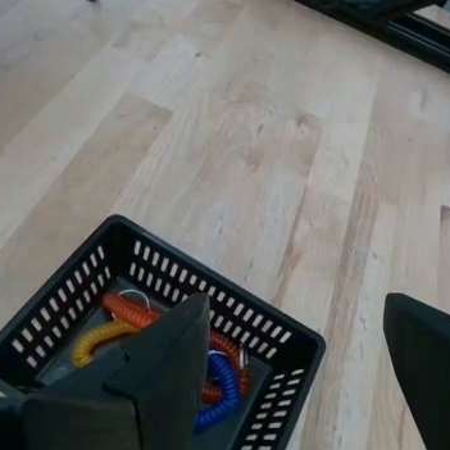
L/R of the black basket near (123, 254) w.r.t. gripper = left
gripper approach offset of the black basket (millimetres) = 160
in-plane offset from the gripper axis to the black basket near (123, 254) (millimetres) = 100 to the left and 52 down
